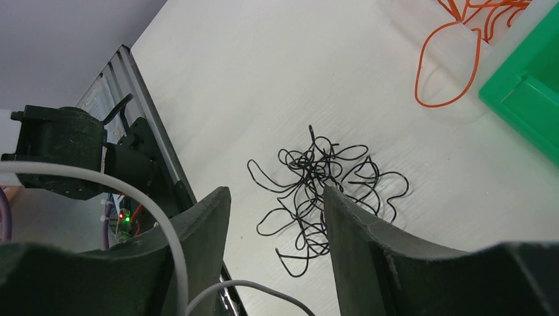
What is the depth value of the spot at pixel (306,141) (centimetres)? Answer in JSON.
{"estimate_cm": 28.5}
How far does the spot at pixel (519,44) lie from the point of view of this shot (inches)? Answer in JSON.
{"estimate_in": 6.4}
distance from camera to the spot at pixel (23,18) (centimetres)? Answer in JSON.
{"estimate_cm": 45.9}
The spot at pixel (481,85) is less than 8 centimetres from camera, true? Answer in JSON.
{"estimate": false}
